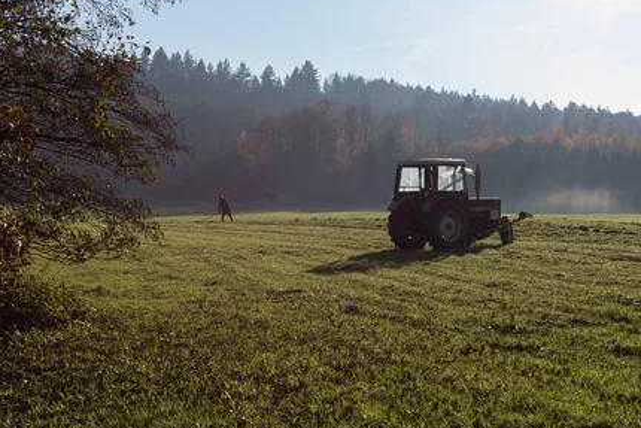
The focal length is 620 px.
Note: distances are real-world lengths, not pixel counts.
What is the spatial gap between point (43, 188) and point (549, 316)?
253 inches

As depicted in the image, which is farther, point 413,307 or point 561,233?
point 561,233

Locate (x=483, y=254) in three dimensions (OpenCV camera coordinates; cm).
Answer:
(411, 101, 1550)

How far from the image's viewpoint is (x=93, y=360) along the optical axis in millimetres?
6353

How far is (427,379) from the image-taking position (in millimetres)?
5629

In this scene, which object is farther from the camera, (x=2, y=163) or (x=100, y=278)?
(x=100, y=278)

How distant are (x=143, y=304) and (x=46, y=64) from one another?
3924mm

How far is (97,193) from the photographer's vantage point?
24.8 feet

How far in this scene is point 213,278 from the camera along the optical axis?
490 inches

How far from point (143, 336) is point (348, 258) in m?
9.07

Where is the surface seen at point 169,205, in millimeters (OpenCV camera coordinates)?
(-16509, -976, 69063)

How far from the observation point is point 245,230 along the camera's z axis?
89.4ft

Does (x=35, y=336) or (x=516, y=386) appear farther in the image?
(x=35, y=336)

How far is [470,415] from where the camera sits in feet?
15.4

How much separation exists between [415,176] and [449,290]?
23.6 feet

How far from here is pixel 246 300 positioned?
983cm

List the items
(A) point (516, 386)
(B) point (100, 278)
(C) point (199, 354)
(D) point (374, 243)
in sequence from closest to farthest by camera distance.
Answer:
(A) point (516, 386), (C) point (199, 354), (B) point (100, 278), (D) point (374, 243)

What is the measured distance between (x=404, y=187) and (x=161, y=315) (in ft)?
33.3

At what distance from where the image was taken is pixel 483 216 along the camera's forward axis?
56.6 ft

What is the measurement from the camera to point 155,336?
736 cm

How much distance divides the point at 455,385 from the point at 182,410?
7.58 feet

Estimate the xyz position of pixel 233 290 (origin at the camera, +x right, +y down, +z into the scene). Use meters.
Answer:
(-1.51, 1.32, 10.93)

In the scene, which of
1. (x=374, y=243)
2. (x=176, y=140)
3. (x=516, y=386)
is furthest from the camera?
(x=374, y=243)
